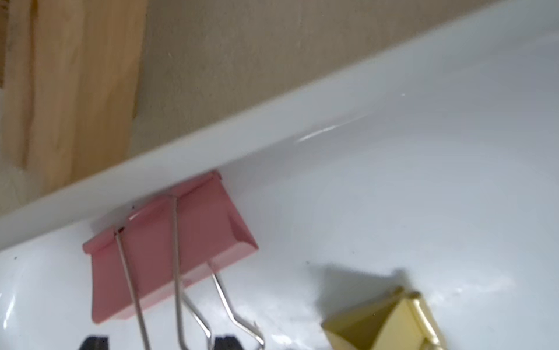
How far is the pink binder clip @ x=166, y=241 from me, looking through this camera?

The pink binder clip @ x=166, y=241 sits about 4.5 inches away.

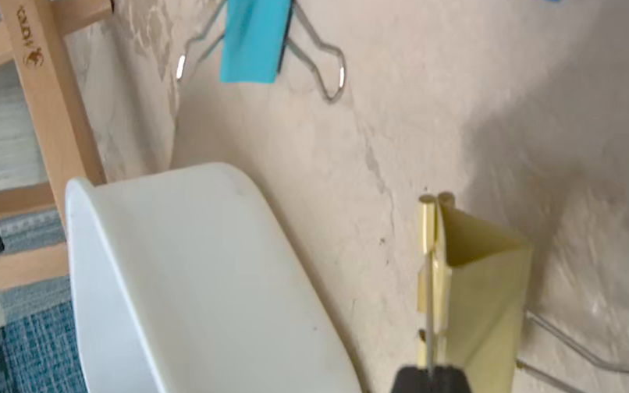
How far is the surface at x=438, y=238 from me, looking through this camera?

The surface at x=438, y=238 sits about 4.5 inches away.

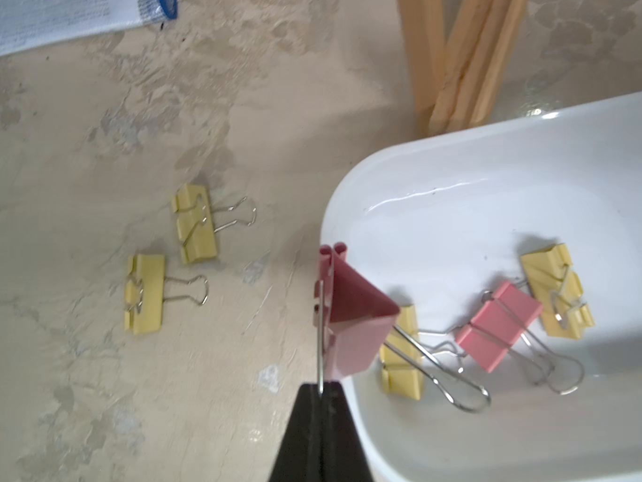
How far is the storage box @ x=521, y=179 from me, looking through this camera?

The storage box @ x=521, y=179 sits about 8.4 inches away.

